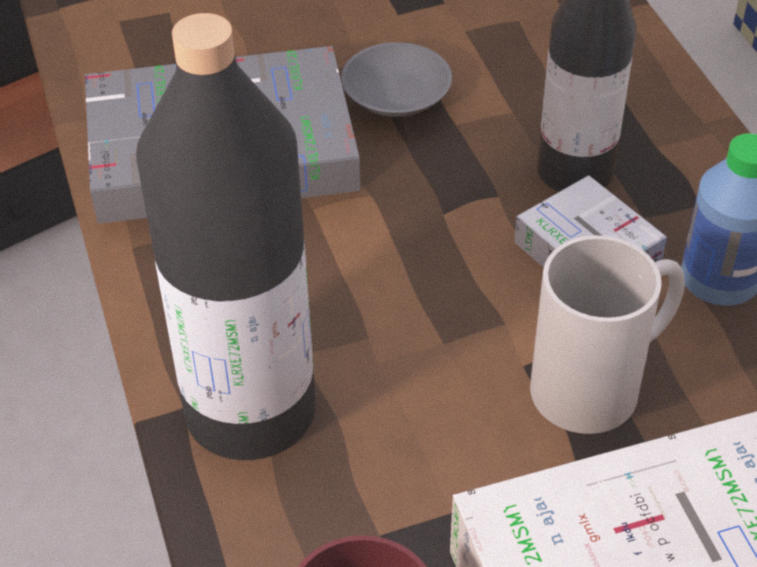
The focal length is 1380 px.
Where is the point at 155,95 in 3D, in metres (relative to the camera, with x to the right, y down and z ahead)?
(-0.176, -0.149, 1.095)

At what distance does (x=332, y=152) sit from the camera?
1048 millimetres

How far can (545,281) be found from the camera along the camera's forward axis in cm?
85.0

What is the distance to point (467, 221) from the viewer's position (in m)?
1.04

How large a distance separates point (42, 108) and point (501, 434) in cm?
162.8

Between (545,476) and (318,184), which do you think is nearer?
(545,476)

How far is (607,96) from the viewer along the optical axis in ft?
3.26

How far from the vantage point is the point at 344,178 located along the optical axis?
105.7 cm

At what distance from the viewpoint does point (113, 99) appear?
1093 mm

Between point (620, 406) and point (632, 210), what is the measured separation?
0.582ft

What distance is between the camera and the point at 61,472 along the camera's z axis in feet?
6.13

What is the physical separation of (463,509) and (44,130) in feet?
5.50

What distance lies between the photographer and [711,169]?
94.5 cm

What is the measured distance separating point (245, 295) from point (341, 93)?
0.35m

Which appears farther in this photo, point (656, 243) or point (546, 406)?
point (656, 243)

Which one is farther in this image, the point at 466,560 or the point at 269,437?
the point at 269,437

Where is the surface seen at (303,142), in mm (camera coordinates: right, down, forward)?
(-57, -107, 1056)
